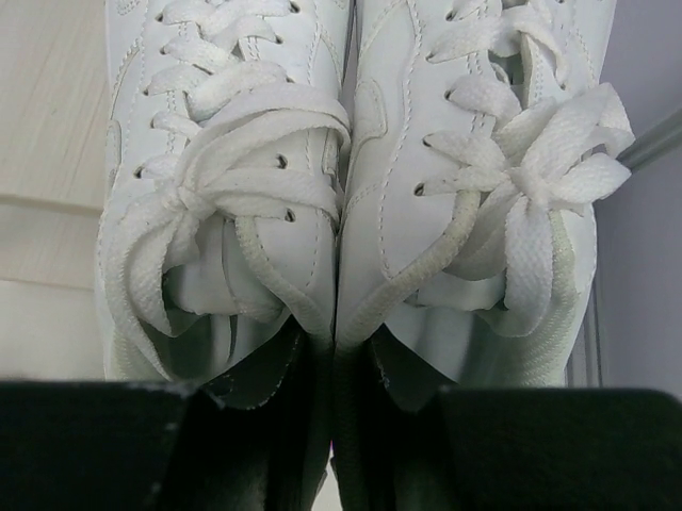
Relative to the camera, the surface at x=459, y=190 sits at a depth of 0.110 metres.
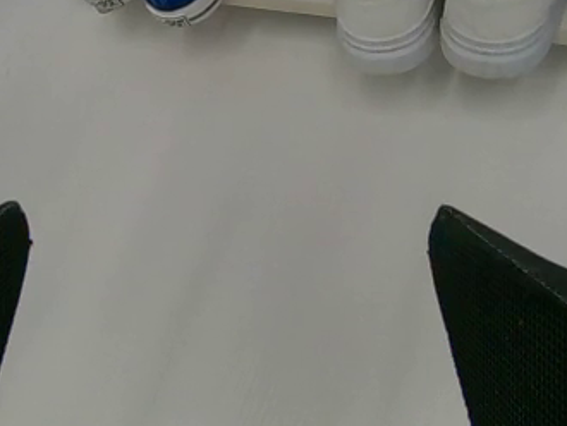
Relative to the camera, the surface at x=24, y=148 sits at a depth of 0.603 metres.
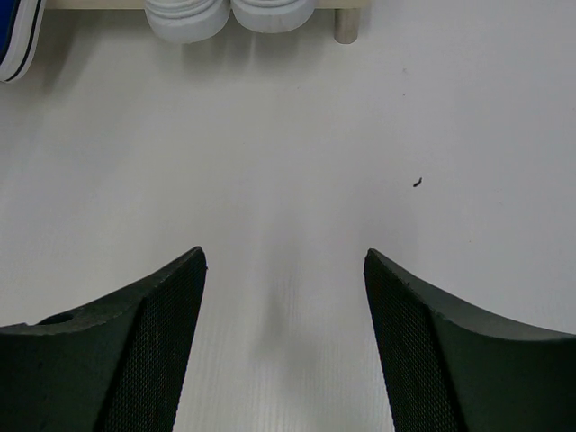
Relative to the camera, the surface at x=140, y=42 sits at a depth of 0.378 metres.
